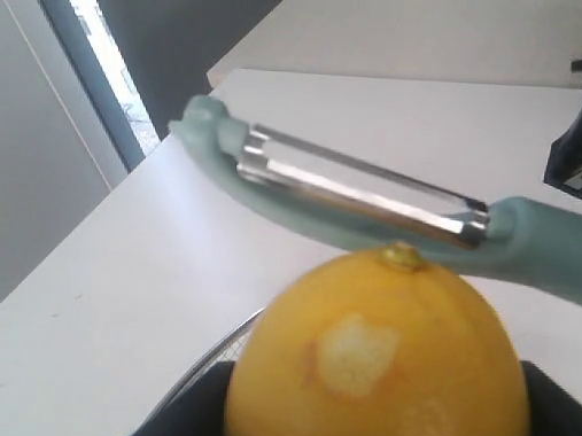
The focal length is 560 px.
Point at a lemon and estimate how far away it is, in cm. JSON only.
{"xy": [377, 395], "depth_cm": 8.2}
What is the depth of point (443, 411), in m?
0.083
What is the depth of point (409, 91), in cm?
71.1
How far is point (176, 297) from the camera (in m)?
0.468
